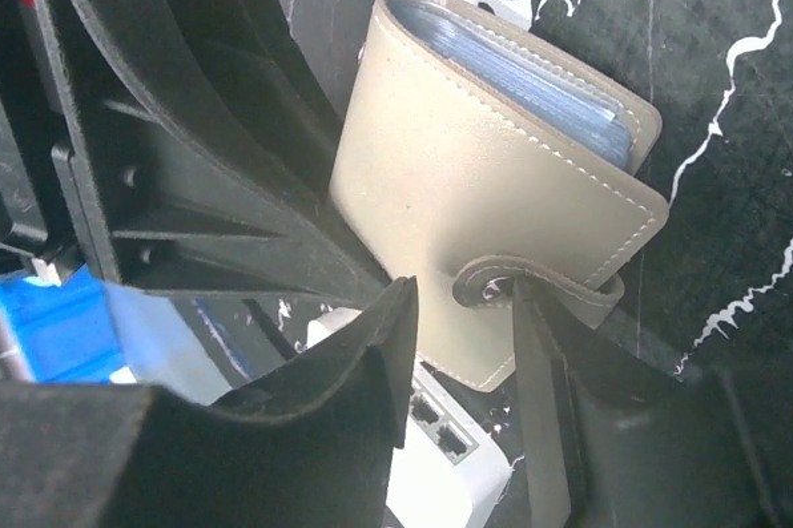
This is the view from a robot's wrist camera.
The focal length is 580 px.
**Question:** How far should you strafe to line up with the card holder @ (488, 194)? Measure in millimetres.
**Answer:** Right 6 millimeters.

**Question:** In the direction the fingers point, how far is the card holder @ (488, 194) ahead of the jaws? Measure in millimetres.
**Answer:** 10 millimeters.

